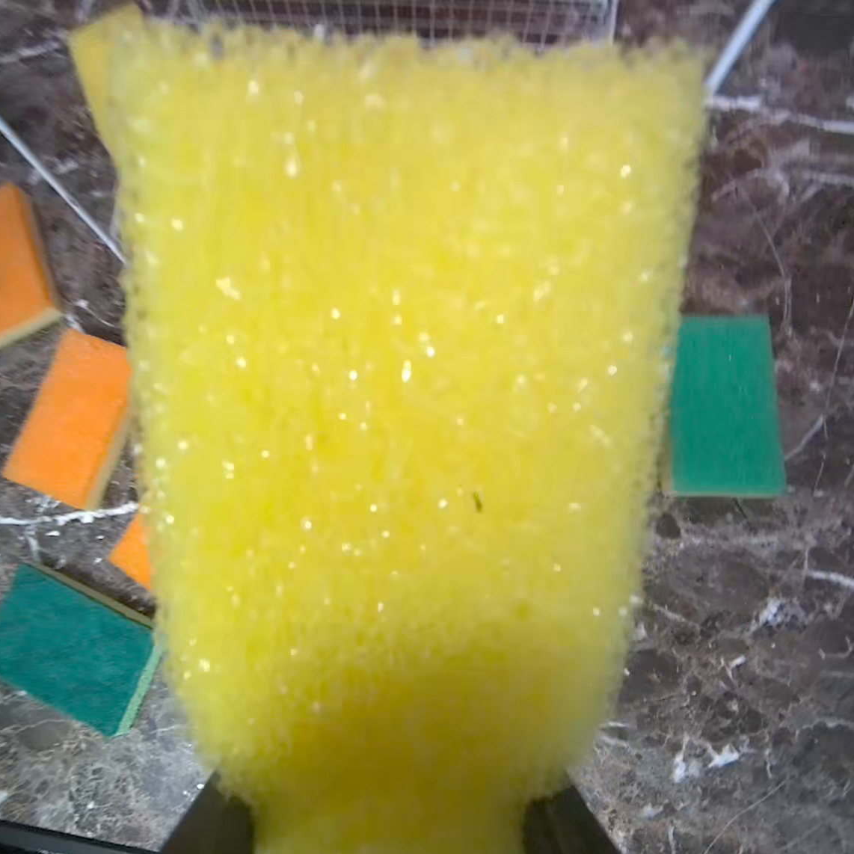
<question>how wide the orange sponge at pixel column 63, row 459 is?</question>
<answer>7.5 cm or so.</answer>
<question>Estimate the camera's range to the orange sponge at pixel column 63, row 459.</question>
<answer>Looks like 37.0 cm.</answer>
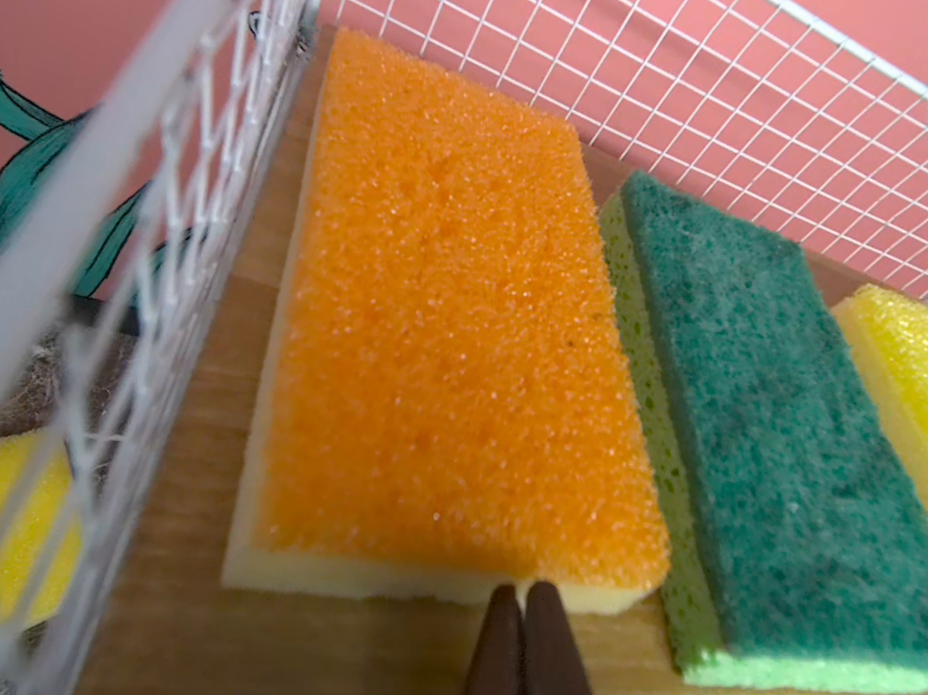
<question>Estimate the camera's range to the green sponge at pixel column 817, row 593.</question>
<answer>Looks like 11.4 cm.</answer>
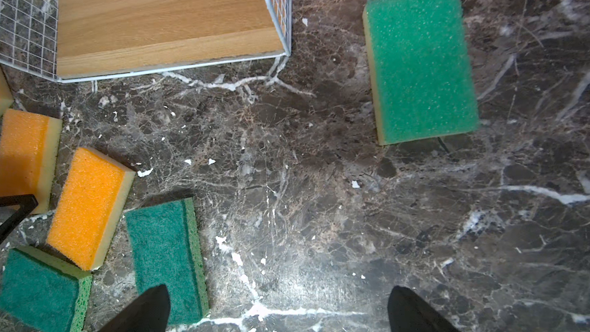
<question>Estimate the camera's range to the yellow sponge at pixel column 99, row 179.</question>
<answer>Looks like 25.9 cm.</answer>
